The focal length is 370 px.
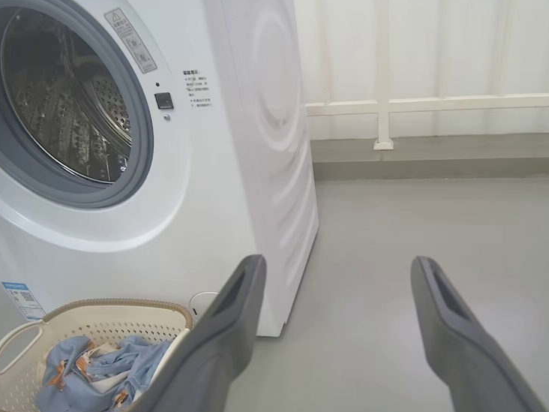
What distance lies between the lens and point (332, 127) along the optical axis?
1.494m

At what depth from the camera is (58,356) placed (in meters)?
0.646

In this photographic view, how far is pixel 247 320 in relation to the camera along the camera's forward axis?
0.088 m

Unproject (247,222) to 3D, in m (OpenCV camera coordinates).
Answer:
(-0.040, 0.025, 0.573)

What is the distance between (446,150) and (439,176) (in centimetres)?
11.4

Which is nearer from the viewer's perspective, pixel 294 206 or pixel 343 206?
pixel 294 206

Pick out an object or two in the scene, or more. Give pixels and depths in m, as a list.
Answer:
- low kerb [522, 157]: 1.123 m
- white railing [522, 98]: 1.155 m

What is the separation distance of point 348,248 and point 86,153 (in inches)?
24.62

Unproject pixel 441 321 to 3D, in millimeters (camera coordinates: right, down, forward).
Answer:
(38, 26, 79)

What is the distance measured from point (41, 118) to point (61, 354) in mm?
450

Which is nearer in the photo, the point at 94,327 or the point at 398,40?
the point at 94,327

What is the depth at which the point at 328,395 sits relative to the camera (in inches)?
22.74

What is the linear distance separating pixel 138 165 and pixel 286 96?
312mm

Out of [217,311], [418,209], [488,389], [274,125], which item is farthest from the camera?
[418,209]

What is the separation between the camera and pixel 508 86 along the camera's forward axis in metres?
1.182

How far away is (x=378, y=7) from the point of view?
46.79 inches

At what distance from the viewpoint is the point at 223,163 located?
1.758ft

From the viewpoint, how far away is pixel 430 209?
1058mm
